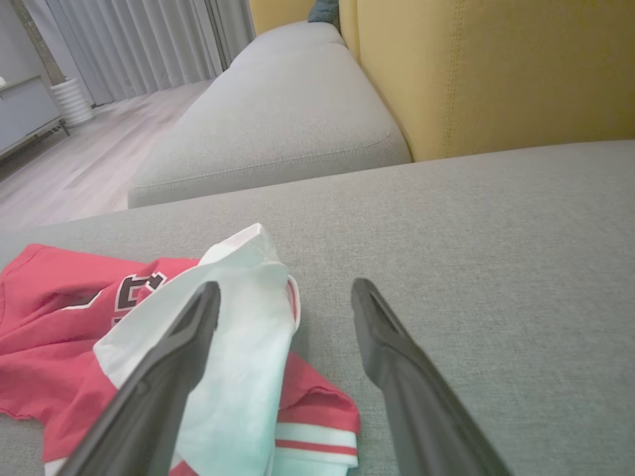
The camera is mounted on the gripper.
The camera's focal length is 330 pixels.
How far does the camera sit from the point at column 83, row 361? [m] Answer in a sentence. From where the picture was taken, the point at column 83, row 361 is about 0.207 m away.
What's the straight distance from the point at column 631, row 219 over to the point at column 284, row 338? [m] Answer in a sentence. Measured in 3D, the distance from the point at column 631, row 219 to the point at column 284, row 338 is 0.289 m.
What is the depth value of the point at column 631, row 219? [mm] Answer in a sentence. The camera sees the point at column 631, row 219 at a depth of 272 mm.
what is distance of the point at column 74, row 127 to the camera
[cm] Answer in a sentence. The depth of the point at column 74, row 127 is 288.7 cm.
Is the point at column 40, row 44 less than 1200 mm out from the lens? No.
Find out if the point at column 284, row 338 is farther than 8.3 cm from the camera Yes.
